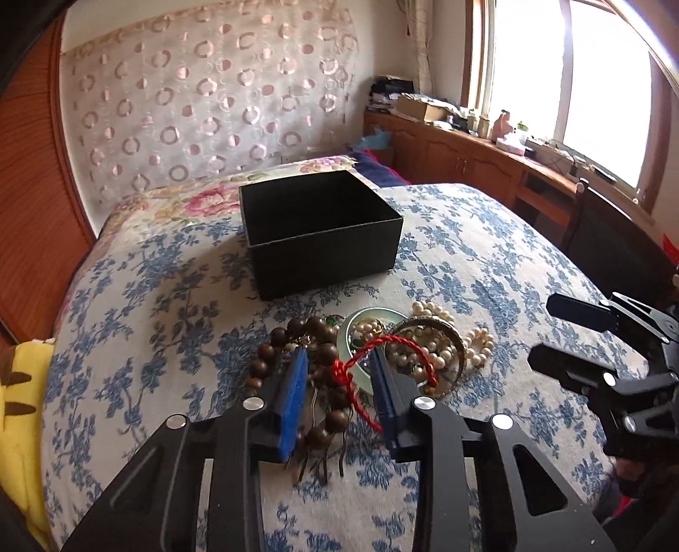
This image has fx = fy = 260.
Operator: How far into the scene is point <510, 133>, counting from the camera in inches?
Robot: About 42.5in.
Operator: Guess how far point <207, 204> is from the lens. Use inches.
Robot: About 39.2in.
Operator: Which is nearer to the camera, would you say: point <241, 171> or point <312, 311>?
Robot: Point <312, 311>.
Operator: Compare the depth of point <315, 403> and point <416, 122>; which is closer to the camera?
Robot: Point <315, 403>.
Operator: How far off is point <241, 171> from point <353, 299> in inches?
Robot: About 81.3in.
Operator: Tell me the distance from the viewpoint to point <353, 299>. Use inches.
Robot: About 8.8in.
